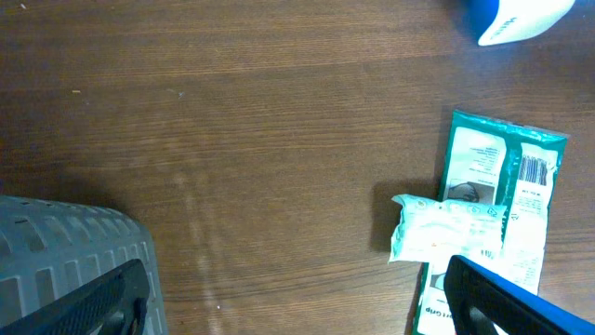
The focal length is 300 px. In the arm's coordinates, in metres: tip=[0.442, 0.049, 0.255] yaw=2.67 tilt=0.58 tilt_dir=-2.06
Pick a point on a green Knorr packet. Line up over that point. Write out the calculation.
Green Knorr packet: pixel (505, 154)
Spot straight below the gripper: (294, 224)
Gap right in the image ≈ 0.250 m
Gap up in the image ≈ 0.085 m
Image right, in the arm's axes = (cos(yaw), sin(yaw)) = (cos(2.67), sin(2.67)) = (-0.891, 0.454)
Image up, in the arm's axes = (-sin(yaw), cos(yaw)) = (-0.454, -0.891)
Move = gap right * image right + gap up * image up = 0.250 * (-0.891, 0.454) + 0.085 * (-0.454, -0.891) = (-0.261, 0.038) m
Target = tip + move = (0.442, 0.049) + (-0.261, 0.038) = (0.181, 0.087) m
Length of the move = sqrt((-0.261)^2 + 0.038^2) = 0.264 m
Lined up before moving (within 0.02 m)? 0.264 >= 0.02, so no
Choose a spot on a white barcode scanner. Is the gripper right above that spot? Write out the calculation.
White barcode scanner: pixel (511, 20)
Spot straight below the gripper: (294, 224)
Gap right in the image ≈ 0.243 m
Gap up in the image ≈ 0.233 m
Image right, in the arm's axes = (cos(yaw), sin(yaw)) = (cos(2.67), sin(2.67)) = (-0.891, 0.454)
Image up, in the arm's axes = (-sin(yaw), cos(yaw)) = (-0.454, -0.891)
Move = gap right * image right + gap up * image up = 0.243 * (-0.891, 0.454) + 0.233 * (-0.454, -0.891) = (-0.322, -0.097) m
Target = tip + move = (0.442, 0.049) + (-0.322, -0.097) = (0.120, -0.048) m
Length of the move = sqrt((-0.322)^2 + (-0.097)^2) = 0.336 m
Lined up (within 0.02 m)? 0.336 >= 0.02, so no
